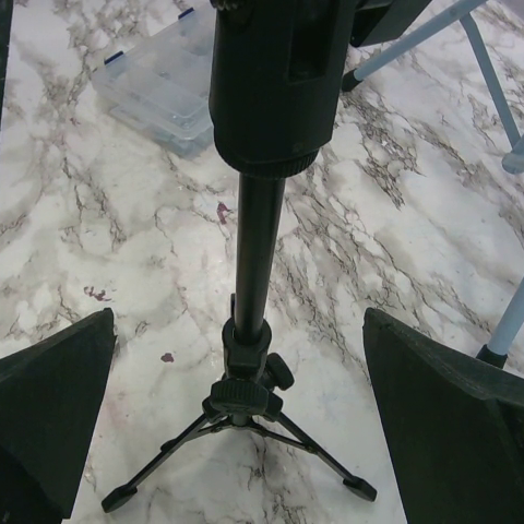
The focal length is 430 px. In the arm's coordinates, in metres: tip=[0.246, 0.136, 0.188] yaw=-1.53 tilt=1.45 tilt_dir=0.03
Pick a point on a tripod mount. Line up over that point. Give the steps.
Tripod mount: pixel (280, 51)
Spot straight below the gripper: (236, 321)
Error right in the image ≈ 0.003 m
Error up in the image ≈ -0.009 m (as if seen from straight overhead; perspective puts the point's pixel above the landing spot)
Image right, in the arm's axes = (cos(yaw), sin(yaw)) = (cos(-1.53), sin(-1.53)) = (0.041, -0.999)
Image up, in the arm's axes = (-sin(yaw), cos(yaw)) = (0.999, 0.041)
Move = error right × image right + error up × image up = 0.003 × (0.041, -0.999) + (-0.009) × (0.999, 0.041) = (-0.009, -0.003) m
Target = tip + move = (0.246, 0.136) + (-0.009, -0.003) = (0.237, 0.133) m
Length of the move = √((-0.009)² + (-0.003)²) = 0.009 m
Lined up before moving (within 0.02 m)? 0.009 < 0.02, so yes
